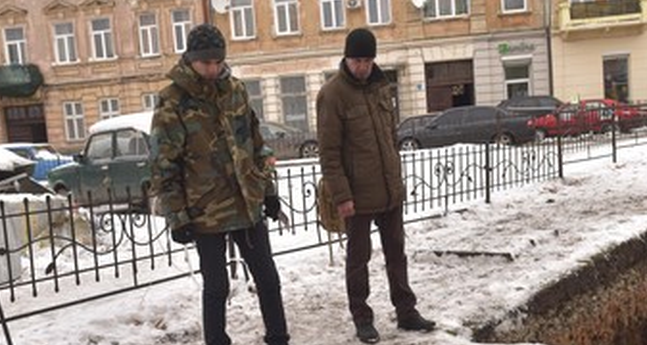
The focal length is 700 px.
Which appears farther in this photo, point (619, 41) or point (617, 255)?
point (619, 41)

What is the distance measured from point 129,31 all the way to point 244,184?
79.7 ft

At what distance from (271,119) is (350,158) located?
21308mm

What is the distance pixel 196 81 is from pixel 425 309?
2.24m

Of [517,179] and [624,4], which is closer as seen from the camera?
[517,179]

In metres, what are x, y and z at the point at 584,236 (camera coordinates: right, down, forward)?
(2.39, 0.59, 6.31)

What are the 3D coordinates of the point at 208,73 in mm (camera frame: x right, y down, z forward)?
(-594, -517, 3705)

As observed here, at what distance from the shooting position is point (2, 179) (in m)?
9.54

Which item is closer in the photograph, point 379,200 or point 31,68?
point 379,200

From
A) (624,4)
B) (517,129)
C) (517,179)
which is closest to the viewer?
(517,179)

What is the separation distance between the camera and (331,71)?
81.8 ft

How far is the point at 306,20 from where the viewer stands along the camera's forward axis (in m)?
25.0

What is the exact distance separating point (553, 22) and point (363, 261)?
69.2 ft

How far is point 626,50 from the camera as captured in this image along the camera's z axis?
74.8ft

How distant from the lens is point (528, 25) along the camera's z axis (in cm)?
2348

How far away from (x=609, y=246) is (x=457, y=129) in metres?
12.6

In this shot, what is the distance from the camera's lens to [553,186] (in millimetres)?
9505

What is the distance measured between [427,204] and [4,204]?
16.4 feet

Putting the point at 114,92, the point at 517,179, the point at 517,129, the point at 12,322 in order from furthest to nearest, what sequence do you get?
1. the point at 114,92
2. the point at 517,129
3. the point at 517,179
4. the point at 12,322

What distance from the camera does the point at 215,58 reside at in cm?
366

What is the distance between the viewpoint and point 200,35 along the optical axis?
366 cm

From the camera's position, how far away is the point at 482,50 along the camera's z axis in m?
23.8

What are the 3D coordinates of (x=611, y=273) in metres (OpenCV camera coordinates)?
(2.39, 0.84, 5.71)
